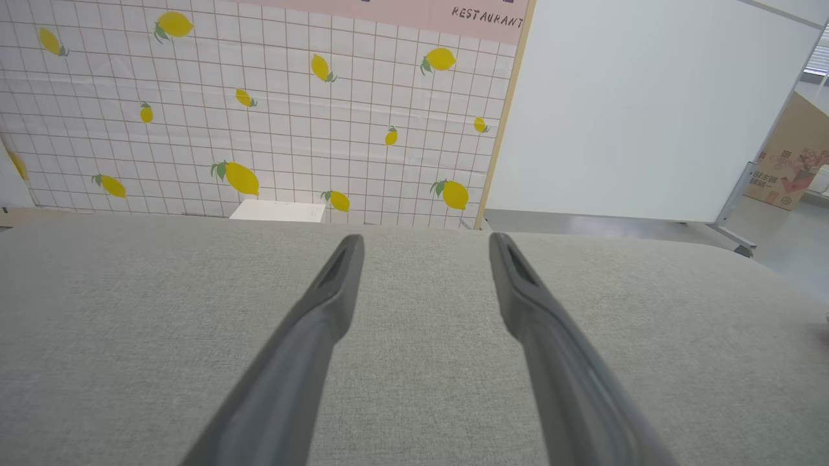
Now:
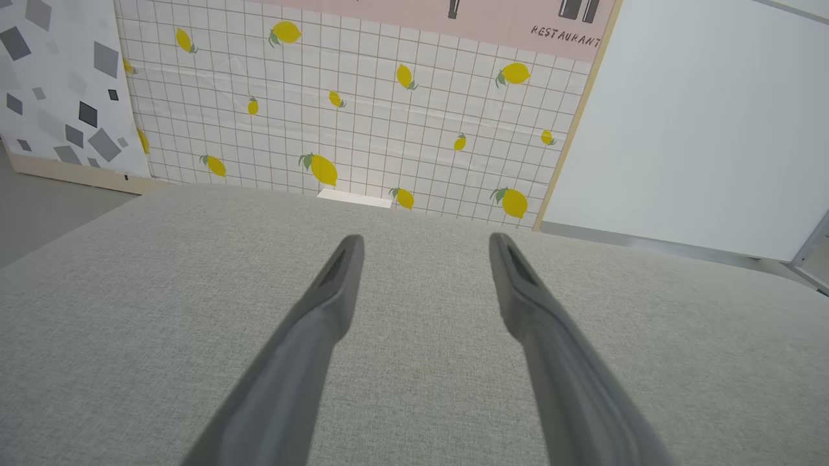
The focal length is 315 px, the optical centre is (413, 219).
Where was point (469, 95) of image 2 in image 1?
[394, 85]
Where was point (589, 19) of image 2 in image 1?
[510, 1]
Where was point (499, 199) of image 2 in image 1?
[439, 192]
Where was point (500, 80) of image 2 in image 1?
[425, 67]
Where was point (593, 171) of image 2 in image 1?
[529, 155]
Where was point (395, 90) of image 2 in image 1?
[312, 84]
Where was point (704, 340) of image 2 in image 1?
[650, 338]
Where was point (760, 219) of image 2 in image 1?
[684, 186]
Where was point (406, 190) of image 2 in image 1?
[339, 192]
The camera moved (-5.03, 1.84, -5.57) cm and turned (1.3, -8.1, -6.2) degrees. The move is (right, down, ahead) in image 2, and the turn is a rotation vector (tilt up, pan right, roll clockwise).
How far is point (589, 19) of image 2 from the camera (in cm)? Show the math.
Same point in image 1: (510, 1)
Lens distortion: small
Without the rotation = (510, 1) rotated by (-1.3, 8.1, 6.2) degrees = (584, 13)
Disparity in y = 13 - 19 = -6 px, too small to triangulate
Estimated depth ≈ 73.9 cm
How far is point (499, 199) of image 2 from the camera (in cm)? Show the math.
Same point in image 1: (439, 192)
Lens distortion: small
Without the rotation = (439, 192) rotated by (-1.3, 8.1, 6.2) degrees = (487, 204)
Disparity in x = 487 - 499 = -12 px
Pixels from centre = 487 - 413 = 74 px
Depth = (focal length · move right - pixels from centre · move ahead) / disparity = (315 · (-5.03) - 74 · (-5.57)) / (-12) = (-1584.45 - (-412.18)) / (-12) = -1172.27 / (-12) = 97.7 cm
